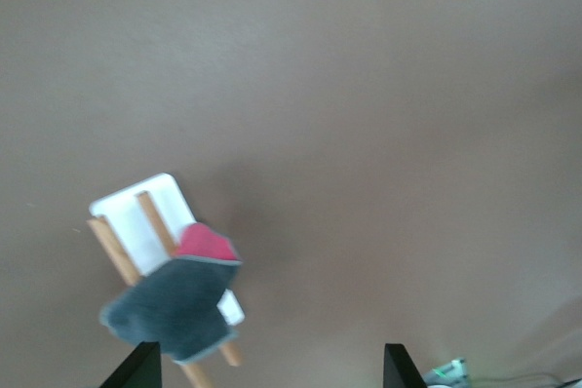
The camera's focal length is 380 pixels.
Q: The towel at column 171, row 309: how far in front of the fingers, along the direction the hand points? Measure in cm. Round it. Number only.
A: 21
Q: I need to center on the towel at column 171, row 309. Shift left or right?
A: left
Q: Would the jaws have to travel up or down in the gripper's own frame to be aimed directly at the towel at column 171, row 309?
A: down
